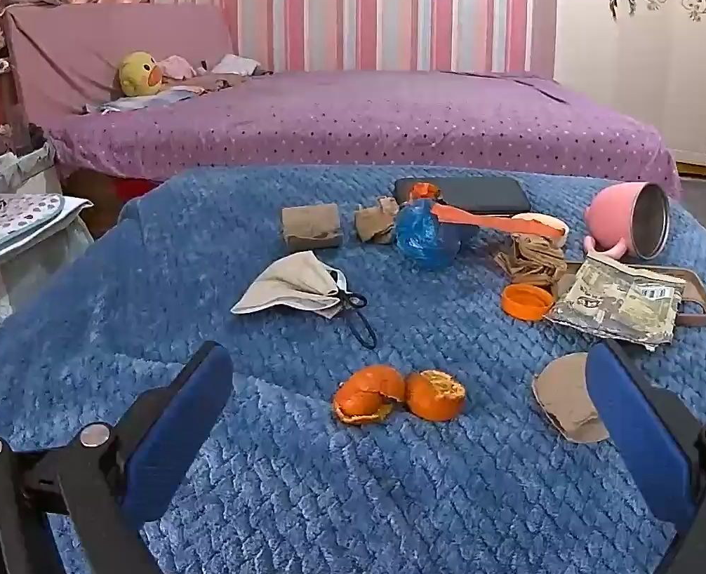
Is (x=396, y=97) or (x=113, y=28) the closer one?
(x=396, y=97)

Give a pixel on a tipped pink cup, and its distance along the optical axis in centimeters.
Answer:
(631,217), 33.5 centimeters

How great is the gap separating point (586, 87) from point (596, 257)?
2.295 m

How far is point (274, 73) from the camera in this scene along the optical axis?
2.751 metres

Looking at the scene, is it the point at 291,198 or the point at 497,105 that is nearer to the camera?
the point at 291,198

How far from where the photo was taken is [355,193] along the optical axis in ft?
1.698

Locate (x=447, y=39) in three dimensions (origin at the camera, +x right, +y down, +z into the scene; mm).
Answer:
(618, -1680, 2566)

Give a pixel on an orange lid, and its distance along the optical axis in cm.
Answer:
(524,301), 32.1 cm

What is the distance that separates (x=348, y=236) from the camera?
443mm

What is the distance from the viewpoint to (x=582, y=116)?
1.106 m

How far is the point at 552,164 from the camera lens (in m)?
1.014

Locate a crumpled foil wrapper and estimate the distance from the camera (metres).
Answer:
[617,304], 0.284 metres

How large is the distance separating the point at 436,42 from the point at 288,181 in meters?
2.620

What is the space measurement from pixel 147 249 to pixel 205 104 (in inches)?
51.49

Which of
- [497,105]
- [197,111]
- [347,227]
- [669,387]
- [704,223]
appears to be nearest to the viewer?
[669,387]

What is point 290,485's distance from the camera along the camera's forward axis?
0.205 m

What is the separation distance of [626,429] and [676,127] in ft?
9.510

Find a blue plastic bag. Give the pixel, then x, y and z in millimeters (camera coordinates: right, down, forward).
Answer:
[428, 234], at (64, -44, 363)

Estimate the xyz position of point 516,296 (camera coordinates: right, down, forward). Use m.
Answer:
(0.129, 0.010, 0.327)

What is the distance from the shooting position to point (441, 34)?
2.550 m

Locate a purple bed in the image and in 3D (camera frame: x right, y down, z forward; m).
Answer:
(365,122), at (0.027, -0.436, 1.098)

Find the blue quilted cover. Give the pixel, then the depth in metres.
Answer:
(337, 515), 0.189 metres

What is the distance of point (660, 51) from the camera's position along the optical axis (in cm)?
179.6
